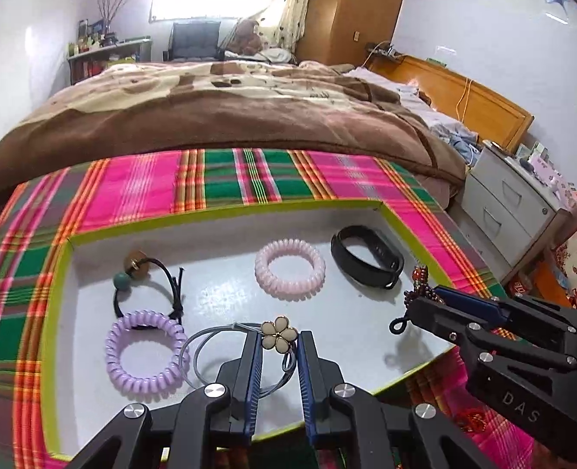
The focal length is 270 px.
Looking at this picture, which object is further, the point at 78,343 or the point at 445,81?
the point at 445,81

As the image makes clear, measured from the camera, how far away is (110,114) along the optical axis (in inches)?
20.66

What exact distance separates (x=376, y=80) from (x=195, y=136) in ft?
4.936

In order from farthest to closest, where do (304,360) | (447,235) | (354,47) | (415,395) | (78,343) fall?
(354,47), (447,235), (415,395), (78,343), (304,360)

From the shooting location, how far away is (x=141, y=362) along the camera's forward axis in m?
0.126

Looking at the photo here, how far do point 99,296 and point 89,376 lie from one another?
6.1 centimetres

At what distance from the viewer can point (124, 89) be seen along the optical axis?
2.103 ft

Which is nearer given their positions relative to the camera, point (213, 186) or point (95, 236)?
point (95, 236)

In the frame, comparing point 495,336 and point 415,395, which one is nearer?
point 495,336

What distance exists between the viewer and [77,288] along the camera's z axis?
0.149 metres

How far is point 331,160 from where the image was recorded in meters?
0.371

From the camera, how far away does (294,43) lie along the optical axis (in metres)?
2.239

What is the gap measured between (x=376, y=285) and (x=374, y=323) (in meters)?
0.033

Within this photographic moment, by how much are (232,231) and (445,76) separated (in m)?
1.813

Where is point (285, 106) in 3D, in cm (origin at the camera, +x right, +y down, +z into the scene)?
(-0.6, -39.7, 75.6)

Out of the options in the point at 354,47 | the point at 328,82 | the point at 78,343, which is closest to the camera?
the point at 78,343

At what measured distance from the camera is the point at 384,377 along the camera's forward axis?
14.8 cm

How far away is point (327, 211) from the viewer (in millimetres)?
231

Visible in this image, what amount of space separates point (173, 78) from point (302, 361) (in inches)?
41.74

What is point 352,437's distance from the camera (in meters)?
0.053

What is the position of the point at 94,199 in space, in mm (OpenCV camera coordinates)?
(-205, -45, 228)

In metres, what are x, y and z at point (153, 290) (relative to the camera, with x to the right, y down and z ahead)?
(-0.094, 0.037, 0.165)

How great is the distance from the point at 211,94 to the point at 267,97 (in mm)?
196
